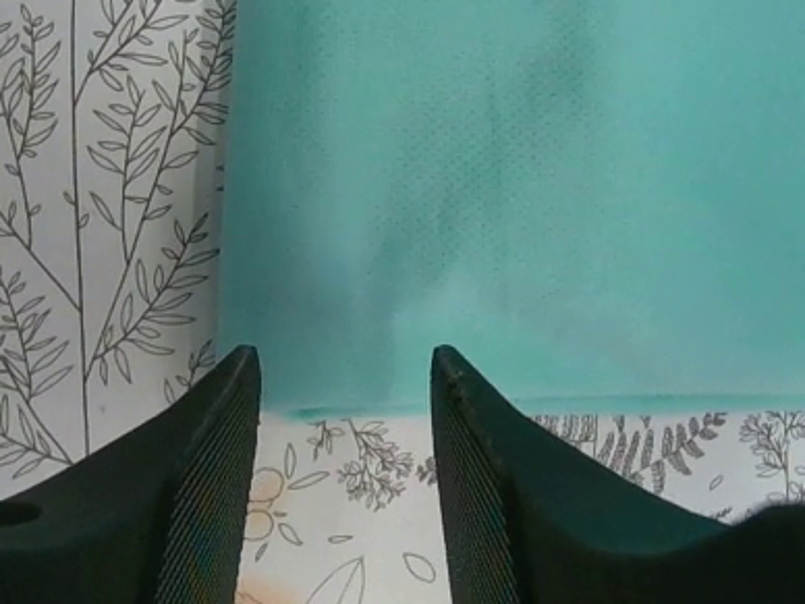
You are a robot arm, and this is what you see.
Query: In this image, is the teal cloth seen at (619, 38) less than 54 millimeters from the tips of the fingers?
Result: Nope
